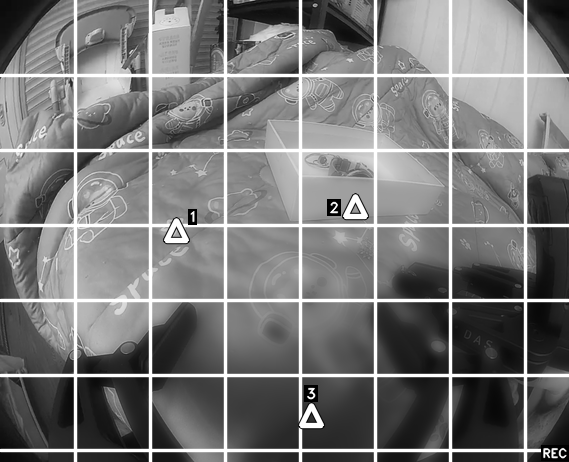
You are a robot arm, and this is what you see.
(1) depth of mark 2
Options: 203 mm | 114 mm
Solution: 203 mm
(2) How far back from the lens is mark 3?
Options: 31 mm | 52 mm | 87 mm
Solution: 87 mm
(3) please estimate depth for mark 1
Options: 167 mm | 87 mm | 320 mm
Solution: 167 mm
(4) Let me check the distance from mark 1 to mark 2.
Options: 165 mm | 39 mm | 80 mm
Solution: 165 mm
